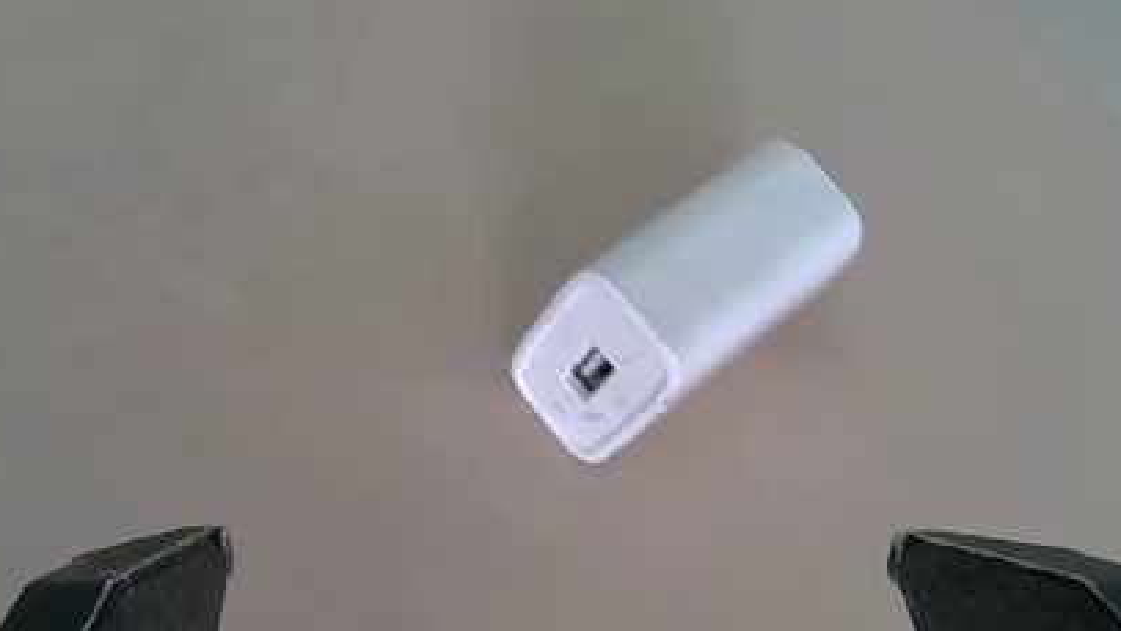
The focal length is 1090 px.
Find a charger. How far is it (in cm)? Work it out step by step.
Position in the image: (687, 298)
Edges: (534, 413), (829, 177)
Apparent size = √((829 - 534)² + (413 - 177)²) = 378 px
Real size ≈ 5.8 cm
Distance from the camera = focal length × real size / apparent size = 1090 × 5.8 / 378 = 16.7 cm
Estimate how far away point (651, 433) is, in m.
0.186
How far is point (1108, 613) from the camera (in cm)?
7.2
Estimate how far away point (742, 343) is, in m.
0.162
